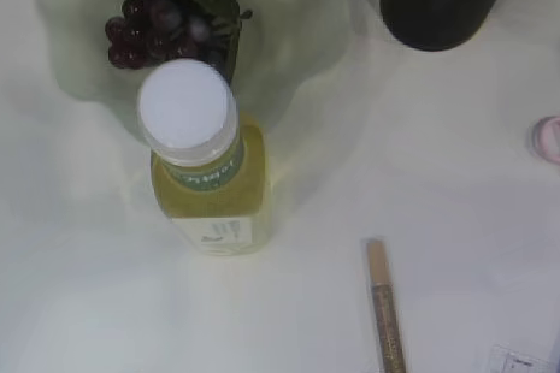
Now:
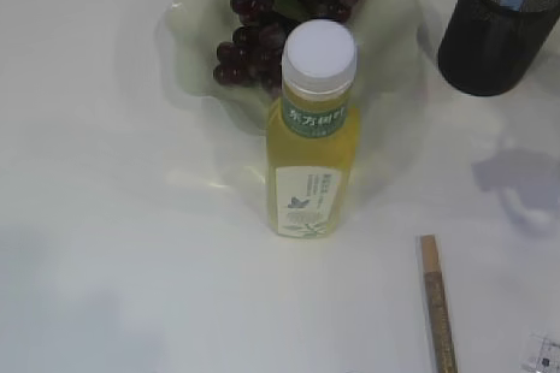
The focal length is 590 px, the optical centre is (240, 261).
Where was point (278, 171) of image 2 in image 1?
[178, 221]
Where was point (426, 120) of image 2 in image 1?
[369, 90]
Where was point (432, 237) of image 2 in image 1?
[380, 243]
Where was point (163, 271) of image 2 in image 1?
[75, 308]
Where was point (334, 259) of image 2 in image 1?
[268, 276]
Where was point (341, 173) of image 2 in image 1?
[249, 217]
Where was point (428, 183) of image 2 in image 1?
[373, 172]
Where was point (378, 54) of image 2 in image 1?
[305, 11]
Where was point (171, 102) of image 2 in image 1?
[63, 93]
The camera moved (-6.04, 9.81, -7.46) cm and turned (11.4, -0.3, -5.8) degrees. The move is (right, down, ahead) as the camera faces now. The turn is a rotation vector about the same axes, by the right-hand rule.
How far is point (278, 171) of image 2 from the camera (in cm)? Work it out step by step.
Same point in image 1: (178, 221)
Lens distortion: small
Corrected for the turn = (178, 221) rotated by (-11.4, 0.3, 5.8) degrees = (179, 333)
Shift in y = 333 - 171 = 162 px
Pixels from centre = 333 - 261 = 72 px
Depth = (focal length * move down - pixels from centre * move ahead) / shift = (590 * 9.81 - 72 * (-7.46)) / 162 = (5787.9 - (-537.12)) / 162 = 6325.02 / 162 = 39.0 cm
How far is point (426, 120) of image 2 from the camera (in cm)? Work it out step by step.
Same point in image 1: (369, 90)
Lens distortion: small
Corrected for the turn = (369, 90) rotated by (-11.4, 0.3, 5.8) degrees = (378, 225)
Shift in y = 225 - 120 = 105 px
Pixels from centre = 225 - 261 = -36 px
Depth = (focal length * move down - pixels from centre * move ahead) / shift = (590 * 9.81 - (-36) * (-7.46)) / 105 = (5787.9 - 268.56) / 105 = 5519.34 / 105 = 52.6 cm
